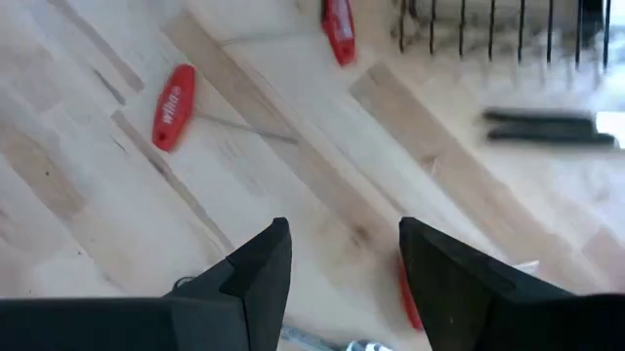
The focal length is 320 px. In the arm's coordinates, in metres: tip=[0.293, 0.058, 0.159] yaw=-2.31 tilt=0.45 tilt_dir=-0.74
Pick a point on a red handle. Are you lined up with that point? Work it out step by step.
Red handle: at (174, 107)
Spot straight below the gripper: (330, 213)
Error right in the image ≈ -0.135 m
Error up in the image ≈ 0.091 m
Image right, in the arm's axes = (cos(yaw), sin(yaw)) = (cos(-2.31), sin(-2.31)) = (-0.674, -0.739)
Image up, in the arm's axes = (-sin(yaw), cos(yaw)) = (0.739, -0.674)
Move = error right * image right + error up * image up = -0.135 * (-0.674, -0.739) + 0.091 * (0.739, -0.674) = (0.158, 0.038) m
Target = tip + move = (0.293, 0.058) + (0.158, 0.038) = (0.451, 0.096) m
Distance to move = sqrt(0.158^2 + 0.038^2) = 0.163 m
Lined up (within 0.02 m)? 0.163 >= 0.02, so no
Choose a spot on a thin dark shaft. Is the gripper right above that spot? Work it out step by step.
Thin dark shaft: at (550, 20)
Spot straight below the gripper: (330, 213)
Error right in the image ≈ 0.212 m
Error up in the image ≈ 0.183 m
Image right, in the arm's axes = (cos(yaw), sin(yaw)) = (cos(-2.31), sin(-2.31)) = (-0.674, -0.739)
Image up, in the arm's axes = (-sin(yaw), cos(yaw)) = (0.739, -0.674)
Move = error right * image right + error up * image up = 0.212 * (-0.674, -0.739) + 0.183 * (0.739, -0.674) = (-0.008, -0.280) m
Target = tip + move = (0.293, 0.058) + (-0.008, -0.280) = (0.285, -0.222) m
Distance to move = sqrt((-0.008)^2 + (-0.280)^2) = 0.280 m
Lined up (within 0.02 m)? 0.280 >= 0.02, so no
